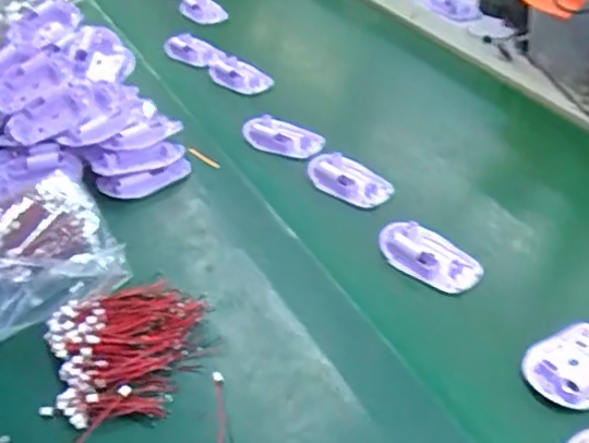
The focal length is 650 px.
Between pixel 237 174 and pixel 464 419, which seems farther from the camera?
pixel 237 174

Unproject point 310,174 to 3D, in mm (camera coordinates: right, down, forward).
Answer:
(17, -51, 702)

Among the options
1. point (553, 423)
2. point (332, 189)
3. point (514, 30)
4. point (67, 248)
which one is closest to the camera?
point (553, 423)

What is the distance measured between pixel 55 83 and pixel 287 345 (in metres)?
0.402

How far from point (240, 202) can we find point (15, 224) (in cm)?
21.6

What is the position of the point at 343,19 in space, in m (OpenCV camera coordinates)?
(0.078, -0.324, 1.042)

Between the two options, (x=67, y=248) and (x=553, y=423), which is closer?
(x=553, y=423)

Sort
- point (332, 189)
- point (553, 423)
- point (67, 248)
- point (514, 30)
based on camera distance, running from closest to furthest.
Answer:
1. point (553, 423)
2. point (67, 248)
3. point (332, 189)
4. point (514, 30)

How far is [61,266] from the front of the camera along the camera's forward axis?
569 millimetres

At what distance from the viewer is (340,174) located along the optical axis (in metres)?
0.692

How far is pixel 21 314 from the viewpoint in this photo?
0.558 meters

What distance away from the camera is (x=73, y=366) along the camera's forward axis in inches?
19.76

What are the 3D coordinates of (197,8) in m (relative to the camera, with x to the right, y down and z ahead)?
(-0.149, -0.329, 1.002)

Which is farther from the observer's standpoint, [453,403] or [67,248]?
[67,248]

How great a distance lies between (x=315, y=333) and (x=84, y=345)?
0.186 m

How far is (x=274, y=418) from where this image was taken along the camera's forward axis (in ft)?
1.583

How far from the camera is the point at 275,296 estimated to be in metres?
0.579

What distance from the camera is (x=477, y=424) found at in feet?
1.570

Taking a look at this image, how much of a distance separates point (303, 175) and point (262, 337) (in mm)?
230

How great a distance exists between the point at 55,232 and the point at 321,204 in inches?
10.31

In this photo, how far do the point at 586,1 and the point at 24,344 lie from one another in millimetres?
663

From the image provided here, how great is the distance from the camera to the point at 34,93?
0.703 meters

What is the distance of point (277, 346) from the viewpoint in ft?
1.735
